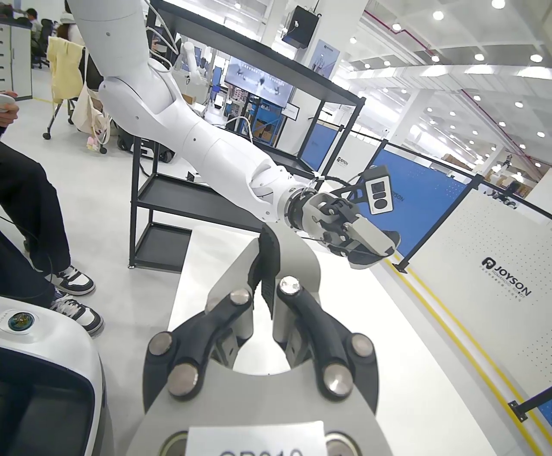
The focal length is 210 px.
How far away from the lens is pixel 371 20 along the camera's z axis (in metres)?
3.303

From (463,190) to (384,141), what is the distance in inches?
29.67

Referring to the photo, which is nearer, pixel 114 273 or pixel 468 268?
pixel 114 273

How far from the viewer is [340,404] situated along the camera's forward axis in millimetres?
51

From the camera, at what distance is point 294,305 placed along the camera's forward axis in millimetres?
76

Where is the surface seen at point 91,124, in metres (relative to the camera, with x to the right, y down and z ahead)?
(-1.278, -0.658, 1.401)

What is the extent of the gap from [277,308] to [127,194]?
1.459 meters

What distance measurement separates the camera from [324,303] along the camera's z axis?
1.572 feet

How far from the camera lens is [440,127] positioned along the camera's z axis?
4.345 meters

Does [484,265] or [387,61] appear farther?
[387,61]

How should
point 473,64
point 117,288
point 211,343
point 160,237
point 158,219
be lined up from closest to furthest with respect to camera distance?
point 211,343, point 117,288, point 160,237, point 158,219, point 473,64

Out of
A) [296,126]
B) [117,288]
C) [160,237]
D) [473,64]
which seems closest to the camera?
[117,288]

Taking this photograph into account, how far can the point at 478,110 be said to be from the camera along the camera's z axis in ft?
12.712

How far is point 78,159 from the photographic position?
127.3 centimetres

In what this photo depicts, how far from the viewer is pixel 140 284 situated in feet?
2.745

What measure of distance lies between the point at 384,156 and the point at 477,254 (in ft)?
3.366

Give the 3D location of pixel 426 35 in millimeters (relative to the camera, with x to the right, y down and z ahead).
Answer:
(2680, -3204, 3372)

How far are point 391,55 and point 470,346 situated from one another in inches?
190.00

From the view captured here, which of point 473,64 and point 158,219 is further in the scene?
point 473,64

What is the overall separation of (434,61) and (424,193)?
392.9 centimetres

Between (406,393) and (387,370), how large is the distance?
4.7cm

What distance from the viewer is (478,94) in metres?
3.683

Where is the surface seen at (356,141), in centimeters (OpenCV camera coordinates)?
(84.7, -78.1, 211.0)
